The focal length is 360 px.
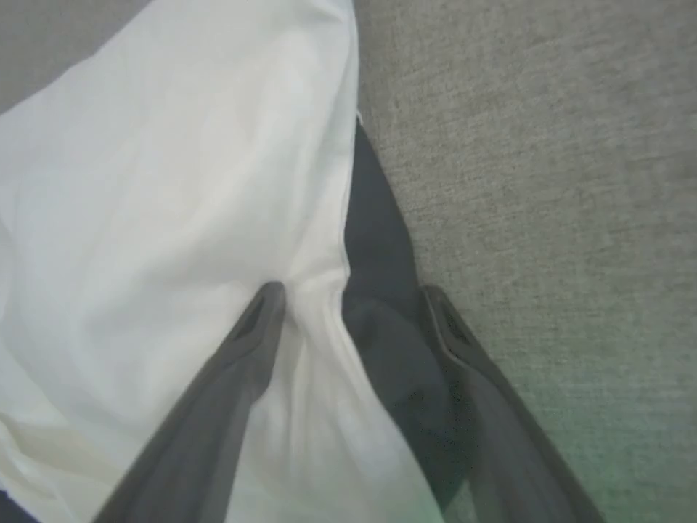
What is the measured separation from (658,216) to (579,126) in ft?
0.085

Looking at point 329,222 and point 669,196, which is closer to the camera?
point 669,196

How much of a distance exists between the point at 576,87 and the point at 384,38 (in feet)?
0.170

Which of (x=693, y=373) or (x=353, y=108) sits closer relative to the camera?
(x=693, y=373)

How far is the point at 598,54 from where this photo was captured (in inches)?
3.18

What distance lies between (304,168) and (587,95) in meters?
0.074

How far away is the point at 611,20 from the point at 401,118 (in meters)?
0.051

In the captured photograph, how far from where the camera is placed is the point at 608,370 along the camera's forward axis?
0.261 ft

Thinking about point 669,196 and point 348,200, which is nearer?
point 669,196

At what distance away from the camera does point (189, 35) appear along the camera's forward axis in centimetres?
13.0

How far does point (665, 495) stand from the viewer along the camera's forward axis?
7.4 centimetres

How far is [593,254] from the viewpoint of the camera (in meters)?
0.081

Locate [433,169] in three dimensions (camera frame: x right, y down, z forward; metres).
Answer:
(0.022, -0.024, 0.095)

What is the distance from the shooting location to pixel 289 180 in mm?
108

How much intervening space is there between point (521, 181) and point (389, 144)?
36 mm

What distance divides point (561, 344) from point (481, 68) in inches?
2.77

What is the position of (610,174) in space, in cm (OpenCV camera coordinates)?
(5.8, -1.9, 8.0)

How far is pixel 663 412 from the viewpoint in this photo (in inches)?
2.97

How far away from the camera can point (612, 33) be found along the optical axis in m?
0.080

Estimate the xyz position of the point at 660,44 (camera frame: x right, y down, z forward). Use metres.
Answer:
(0.068, -0.047, 0.076)

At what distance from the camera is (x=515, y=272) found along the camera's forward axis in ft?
0.286
